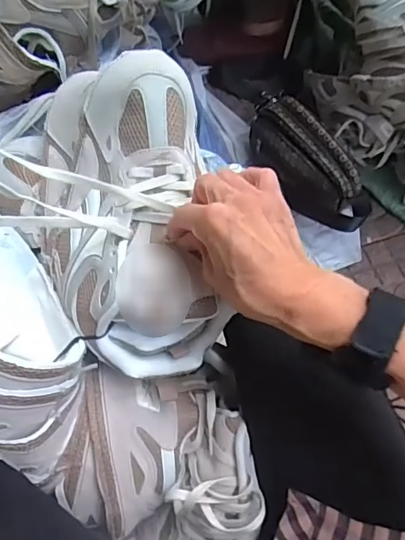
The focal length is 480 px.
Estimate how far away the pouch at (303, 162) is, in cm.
80.5
